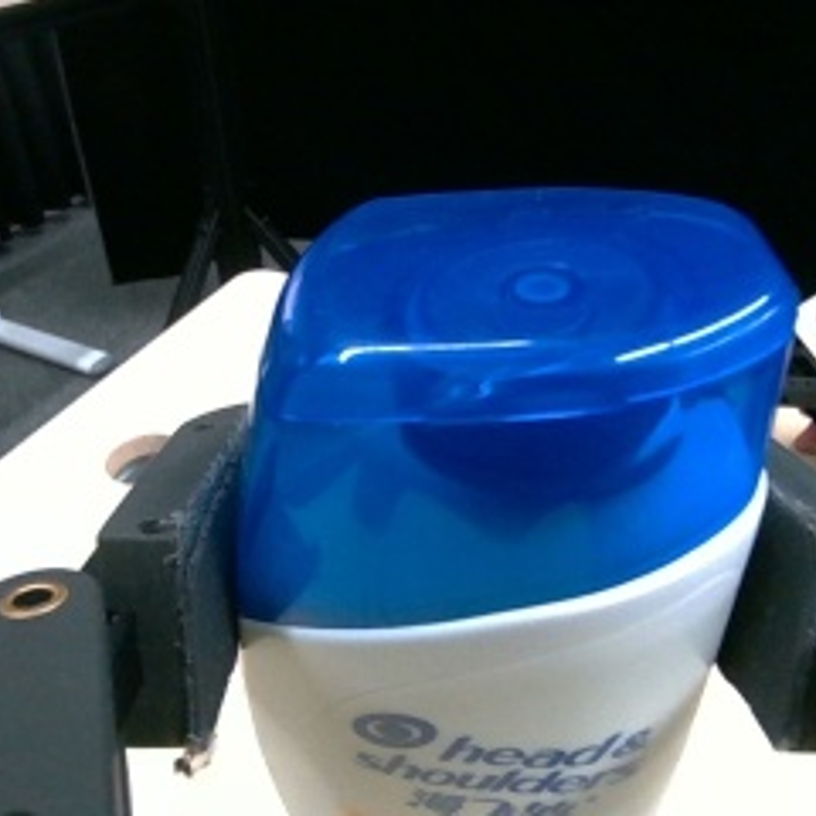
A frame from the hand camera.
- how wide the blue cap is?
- 1.9 inches
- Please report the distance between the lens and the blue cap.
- 2.4 inches
